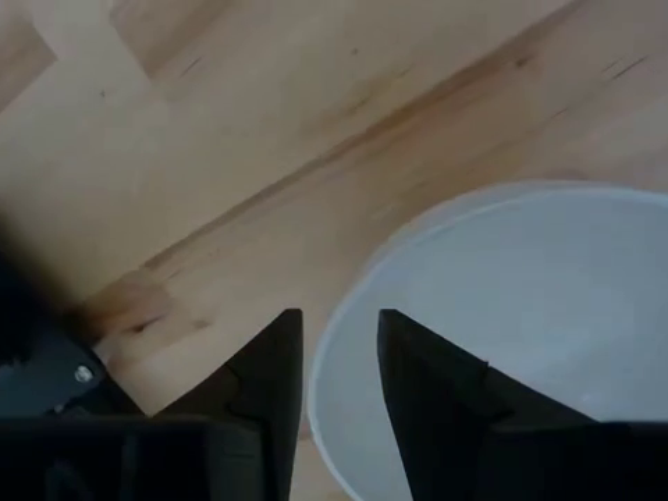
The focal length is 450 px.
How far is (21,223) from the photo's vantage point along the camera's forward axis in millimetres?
210

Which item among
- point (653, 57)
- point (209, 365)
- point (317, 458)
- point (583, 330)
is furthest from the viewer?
point (317, 458)

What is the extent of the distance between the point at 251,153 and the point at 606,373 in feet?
0.578

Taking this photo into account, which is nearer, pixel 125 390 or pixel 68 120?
pixel 68 120

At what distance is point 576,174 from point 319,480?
8.66 inches

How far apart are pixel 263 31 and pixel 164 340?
0.160 meters

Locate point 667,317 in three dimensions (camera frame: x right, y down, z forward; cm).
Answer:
(12.3, 2.5, 17.4)

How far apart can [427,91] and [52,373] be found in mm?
219

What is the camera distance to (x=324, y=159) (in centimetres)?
19.1

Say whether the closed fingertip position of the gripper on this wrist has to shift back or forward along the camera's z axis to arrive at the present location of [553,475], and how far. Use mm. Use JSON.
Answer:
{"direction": "back", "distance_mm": 64}

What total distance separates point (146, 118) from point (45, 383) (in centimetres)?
14.3

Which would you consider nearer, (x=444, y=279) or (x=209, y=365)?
(x=444, y=279)

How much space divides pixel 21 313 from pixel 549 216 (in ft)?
0.769

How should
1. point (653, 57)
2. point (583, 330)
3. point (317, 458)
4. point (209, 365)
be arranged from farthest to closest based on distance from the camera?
1. point (317, 458)
2. point (209, 365)
3. point (583, 330)
4. point (653, 57)

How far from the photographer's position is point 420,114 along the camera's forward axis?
0.182 m

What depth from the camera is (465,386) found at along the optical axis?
68 millimetres

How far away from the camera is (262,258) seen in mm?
212

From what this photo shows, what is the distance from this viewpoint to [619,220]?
0.523 ft

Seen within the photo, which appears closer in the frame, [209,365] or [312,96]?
[312,96]

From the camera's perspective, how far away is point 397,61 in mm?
174

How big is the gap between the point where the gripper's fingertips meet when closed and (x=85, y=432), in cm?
8.0

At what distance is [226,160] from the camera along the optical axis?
0.634 ft

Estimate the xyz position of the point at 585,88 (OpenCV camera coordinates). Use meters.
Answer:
(0.094, -0.061, 0.175)

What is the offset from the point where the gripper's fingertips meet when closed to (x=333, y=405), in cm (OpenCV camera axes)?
(-0.3, 4.0, 6.4)

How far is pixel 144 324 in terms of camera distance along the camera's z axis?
232 millimetres

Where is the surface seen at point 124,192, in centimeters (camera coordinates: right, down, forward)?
(-9.7, -2.7, 20.1)

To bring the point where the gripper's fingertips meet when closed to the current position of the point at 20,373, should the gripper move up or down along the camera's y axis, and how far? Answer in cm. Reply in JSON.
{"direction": "down", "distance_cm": 4.2}
